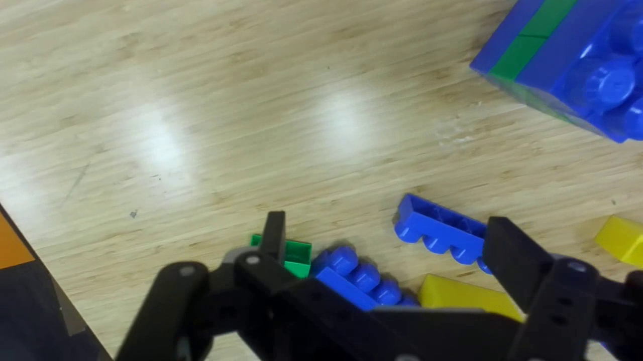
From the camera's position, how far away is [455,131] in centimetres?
33.6

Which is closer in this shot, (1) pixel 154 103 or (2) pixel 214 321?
(2) pixel 214 321

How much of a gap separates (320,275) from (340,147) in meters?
0.127

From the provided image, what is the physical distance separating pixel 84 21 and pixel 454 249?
0.385 metres

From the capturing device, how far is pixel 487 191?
362 mm

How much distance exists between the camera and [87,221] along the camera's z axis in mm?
371

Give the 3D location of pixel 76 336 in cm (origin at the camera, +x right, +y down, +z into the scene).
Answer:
(-97.8, 62.0, 147.6)

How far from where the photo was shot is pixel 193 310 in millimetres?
97

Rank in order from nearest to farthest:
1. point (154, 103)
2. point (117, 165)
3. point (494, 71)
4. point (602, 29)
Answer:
point (602, 29) < point (494, 71) < point (154, 103) < point (117, 165)

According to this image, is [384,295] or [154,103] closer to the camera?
[154,103]

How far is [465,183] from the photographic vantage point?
358 mm

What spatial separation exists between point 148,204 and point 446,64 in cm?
30.6

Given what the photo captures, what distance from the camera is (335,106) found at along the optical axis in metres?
0.326

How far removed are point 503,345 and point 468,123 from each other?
0.279 meters

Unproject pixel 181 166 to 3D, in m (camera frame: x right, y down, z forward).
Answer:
(-0.131, -0.015, 0.347)

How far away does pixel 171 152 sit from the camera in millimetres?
341

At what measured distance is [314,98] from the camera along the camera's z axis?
32.2cm

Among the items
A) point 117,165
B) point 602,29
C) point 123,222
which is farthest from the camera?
point 123,222

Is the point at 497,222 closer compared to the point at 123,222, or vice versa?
the point at 497,222

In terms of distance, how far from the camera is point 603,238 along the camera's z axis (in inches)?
14.71

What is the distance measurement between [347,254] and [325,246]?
30mm

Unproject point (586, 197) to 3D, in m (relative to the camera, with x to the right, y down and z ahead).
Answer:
(0.262, 0.015, 0.364)

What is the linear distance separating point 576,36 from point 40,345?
1962 millimetres
